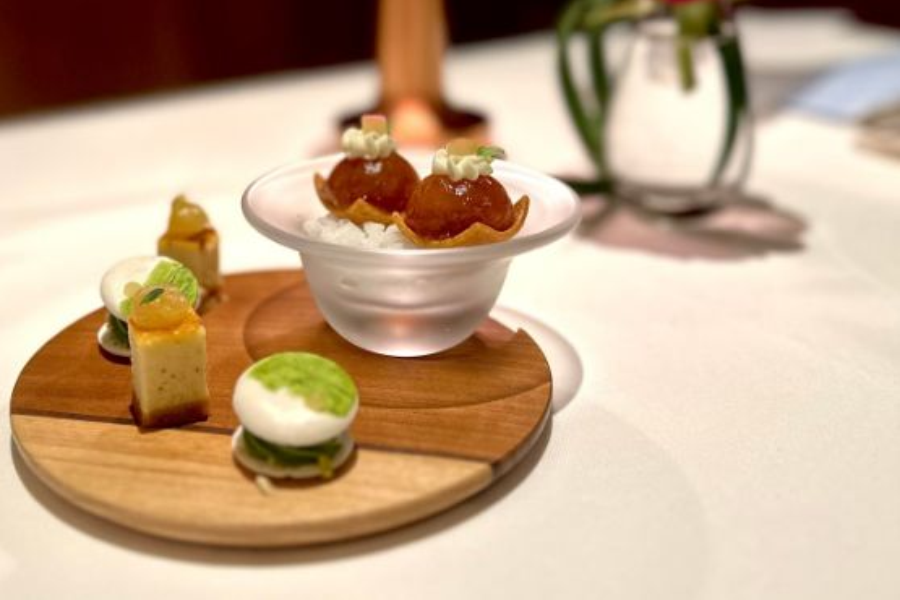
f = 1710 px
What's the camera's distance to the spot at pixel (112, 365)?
557 millimeters, roughly.

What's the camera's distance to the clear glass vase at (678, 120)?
704 millimeters, roughly.

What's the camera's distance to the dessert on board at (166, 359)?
510 millimeters, roughly.

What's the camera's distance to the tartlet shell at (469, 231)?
537 millimeters, roughly.

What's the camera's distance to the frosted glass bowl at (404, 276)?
532 millimeters, roughly.

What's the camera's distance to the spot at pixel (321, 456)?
487 millimeters, roughly.

